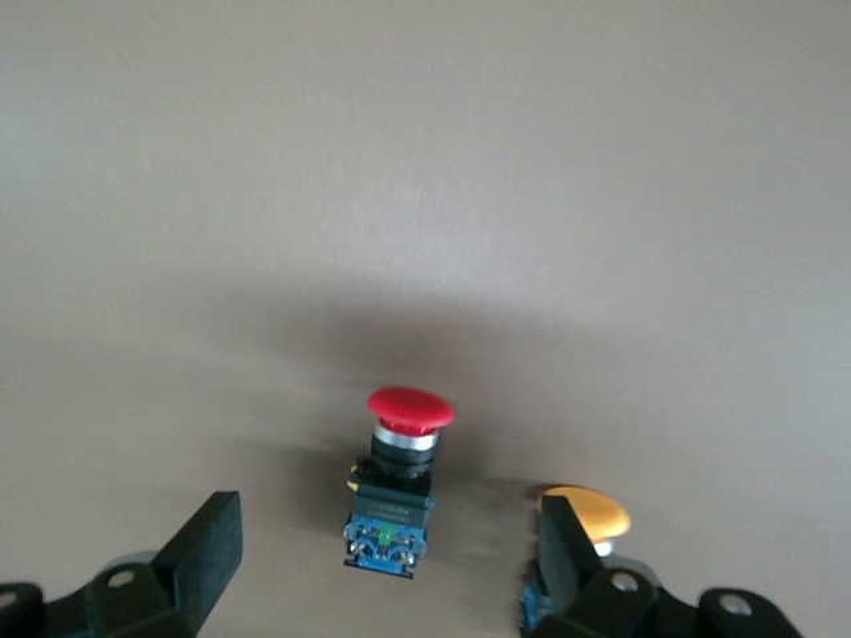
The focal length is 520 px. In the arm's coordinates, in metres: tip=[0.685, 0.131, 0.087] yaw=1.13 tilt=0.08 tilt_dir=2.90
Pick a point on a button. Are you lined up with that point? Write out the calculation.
Button: at (400, 495)
Where the gripper would land: (404, 453)
Offset right in the image ≈ -0.002 m
Offset up in the image ≈ -0.017 m
Image right, in the arm's axes = (cos(yaw), sin(yaw)) = (cos(1.13), sin(1.13)) = (0.427, 0.904)
Image up, in the arm's axes = (-sin(yaw), cos(yaw)) = (-0.904, 0.427)
Move = offset right × image right + offset up × image up = -0.002 × (0.427, 0.904) + (-0.017) × (-0.904, 0.427) = (0.015, -0.009) m
New position = tip + move = (0.685, 0.131) + (0.015, -0.009) = (0.700, 0.122) m
Length of the move = √(0.015² + (-0.009)²) = 0.017 m
Lined up (within 0.02 m)? 0.017 < 0.02, so yes
